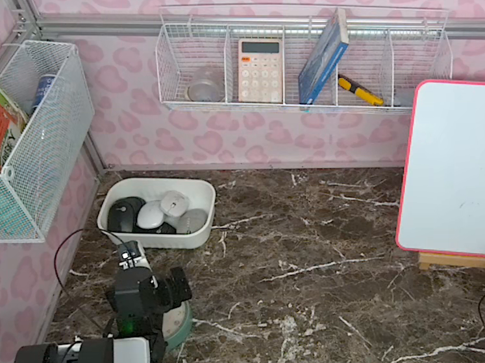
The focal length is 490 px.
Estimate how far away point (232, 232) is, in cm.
110.7
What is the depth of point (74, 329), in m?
0.955
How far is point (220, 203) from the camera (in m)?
1.159
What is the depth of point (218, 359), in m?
0.914
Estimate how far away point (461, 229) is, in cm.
96.7
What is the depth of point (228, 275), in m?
1.031
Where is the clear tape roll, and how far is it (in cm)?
(200, 91), 99.2 cm
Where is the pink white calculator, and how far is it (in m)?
(260, 75), 0.968 m
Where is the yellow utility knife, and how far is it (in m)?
(363, 93), 0.995 m
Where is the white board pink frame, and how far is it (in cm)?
(479, 168), 92.9 cm
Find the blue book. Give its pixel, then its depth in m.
(318, 72), 0.921 m
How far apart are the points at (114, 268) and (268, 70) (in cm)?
53.4
